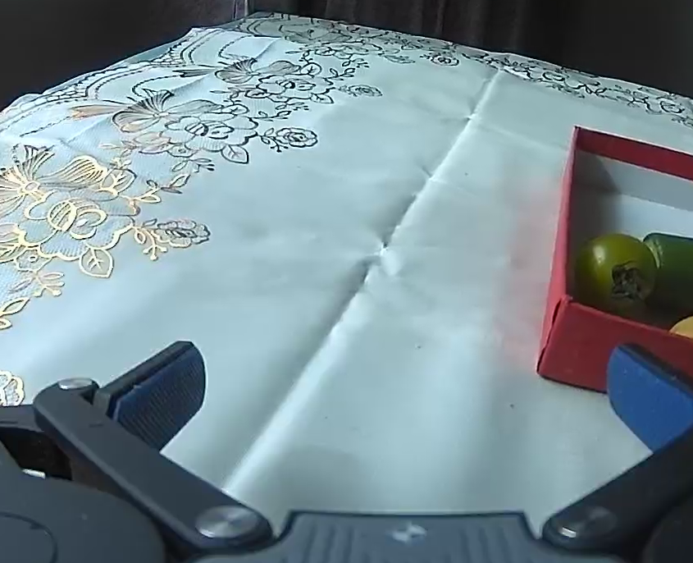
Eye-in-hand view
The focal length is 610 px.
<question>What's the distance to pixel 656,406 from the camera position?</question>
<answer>110 millimeters.</answer>
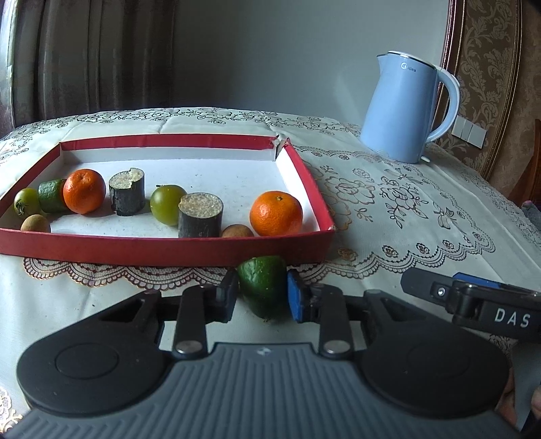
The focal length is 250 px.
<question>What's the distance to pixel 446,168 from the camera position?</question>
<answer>498 millimeters.</answer>
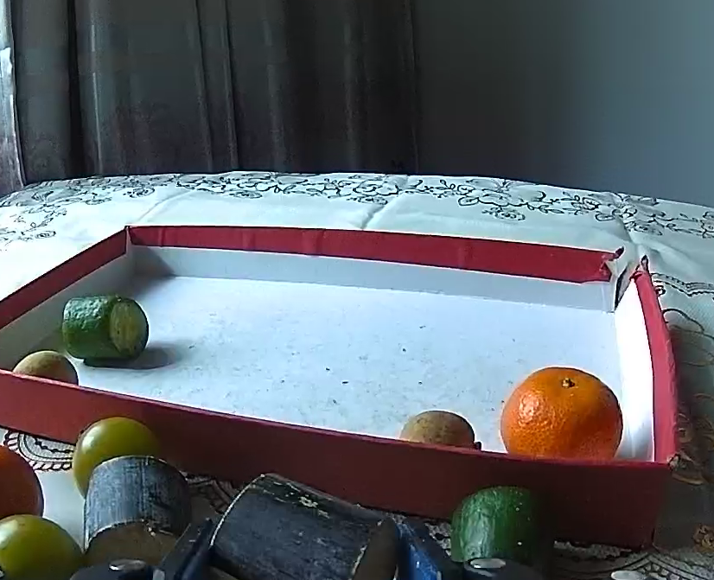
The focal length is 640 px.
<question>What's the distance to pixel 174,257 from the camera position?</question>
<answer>403 millimeters.</answer>
